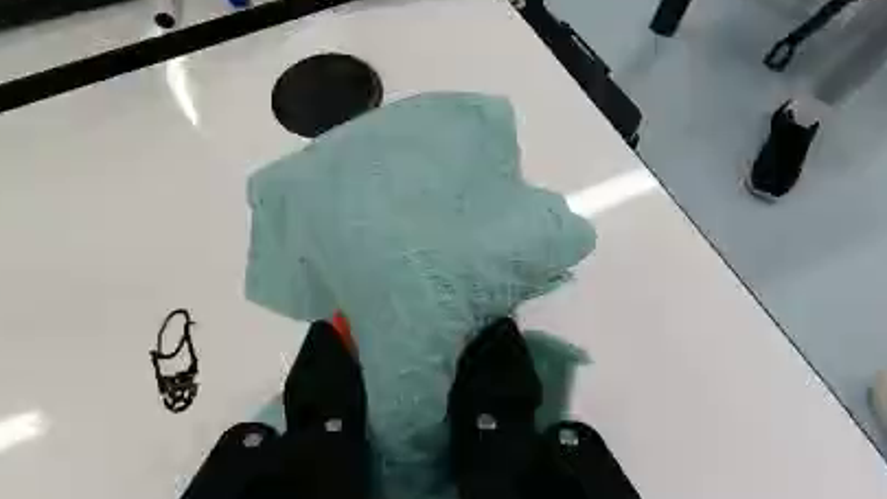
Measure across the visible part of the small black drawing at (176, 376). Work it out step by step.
Actual size ≈ 6.1 cm
Edges: (168, 314), (181, 412)
Size in the image = √((181 − 168)² + (412 − 314)²) = 99 px
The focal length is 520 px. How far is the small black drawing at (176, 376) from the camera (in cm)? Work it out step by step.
Depth = focal length × actual size / size in the image = 520 × 6.1 / 99 = 32.0 cm
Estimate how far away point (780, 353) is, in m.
0.316
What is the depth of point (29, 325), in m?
0.333
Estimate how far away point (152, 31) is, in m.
0.458
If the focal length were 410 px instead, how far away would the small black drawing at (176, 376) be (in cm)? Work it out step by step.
Depth = focal length × actual size / size in the image = 410 × 6.1 / 99 = 25.3 cm
